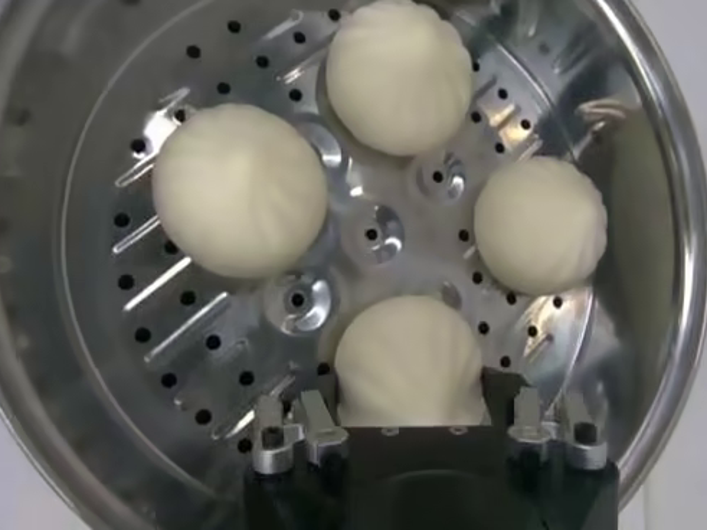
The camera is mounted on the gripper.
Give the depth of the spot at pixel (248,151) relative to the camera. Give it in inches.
About 7.4 in from the camera.
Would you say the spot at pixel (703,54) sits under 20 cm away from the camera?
no
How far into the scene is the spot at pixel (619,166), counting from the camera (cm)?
24.3 cm from the camera.
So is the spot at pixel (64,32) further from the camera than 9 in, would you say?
no
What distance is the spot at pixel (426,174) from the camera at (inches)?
Around 10.0 in.
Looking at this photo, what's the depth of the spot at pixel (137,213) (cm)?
It's 22.2 cm away.
